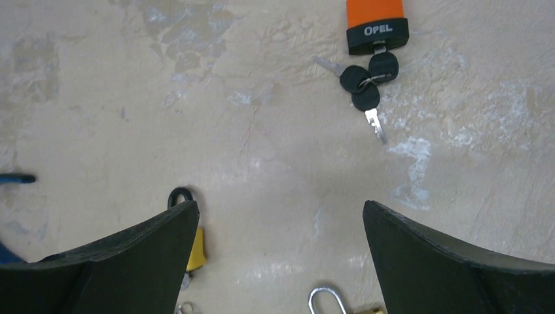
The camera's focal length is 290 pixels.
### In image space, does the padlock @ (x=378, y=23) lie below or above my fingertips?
Above

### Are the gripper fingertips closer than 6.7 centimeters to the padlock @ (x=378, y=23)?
No

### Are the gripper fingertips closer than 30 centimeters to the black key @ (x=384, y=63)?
Yes

